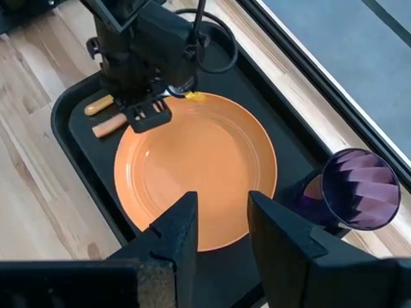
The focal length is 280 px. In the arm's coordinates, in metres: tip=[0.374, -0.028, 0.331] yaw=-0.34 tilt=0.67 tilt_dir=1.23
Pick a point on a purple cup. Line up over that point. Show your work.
Purple cup: pixel (357, 192)
Spot straight below the gripper: (207, 232)
Offset right in the picture ≈ 0.185 m
Offset up in the picture ≈ 0.043 m
Picture right, in the arm's axes = (cos(yaw), sin(yaw)) = (cos(-0.34), sin(-0.34)) = (0.943, -0.333)
Picture up, in the arm's axes = (-sin(yaw), cos(yaw)) = (0.333, 0.943)
Move = offset right · picture right + offset up · picture up = 0.185 · (0.943, -0.333) + 0.043 · (0.333, 0.943) = (0.189, -0.021) m
Target = tip + move = (0.374, -0.028) + (0.189, -0.021) = (0.563, -0.049) m
Distance to move = √(0.189² + (-0.021)²) = 0.190 m
Lined up before the move (within 0.02 m)? 0.190 ≥ 0.02, so no
